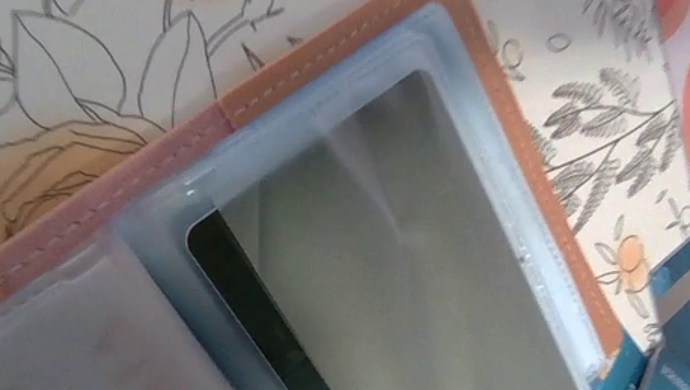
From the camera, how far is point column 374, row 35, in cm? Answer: Around 12.9 cm.
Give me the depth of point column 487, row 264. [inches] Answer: Looks like 5.6 in.
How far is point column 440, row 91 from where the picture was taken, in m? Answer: It's 0.137 m away.
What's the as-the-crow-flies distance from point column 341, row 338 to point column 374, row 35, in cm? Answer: 5.9 cm
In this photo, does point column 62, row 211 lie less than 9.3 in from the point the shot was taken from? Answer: Yes
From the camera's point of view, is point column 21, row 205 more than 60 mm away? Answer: Yes
